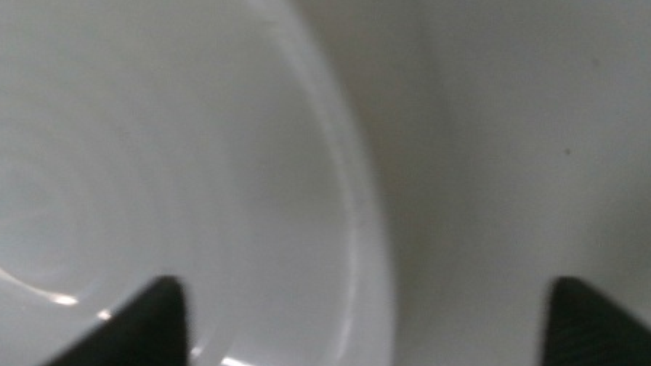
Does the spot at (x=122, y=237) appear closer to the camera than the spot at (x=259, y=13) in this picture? no
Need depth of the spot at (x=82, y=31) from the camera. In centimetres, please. roughly 14.0 centimetres
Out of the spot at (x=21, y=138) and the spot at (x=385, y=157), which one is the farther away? the spot at (x=21, y=138)
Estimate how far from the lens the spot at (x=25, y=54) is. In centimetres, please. roughly 15.0 centimetres
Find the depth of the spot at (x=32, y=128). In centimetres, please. roughly 15.5 centimetres
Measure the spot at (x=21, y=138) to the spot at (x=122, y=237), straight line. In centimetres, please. roughly 3.4 centimetres
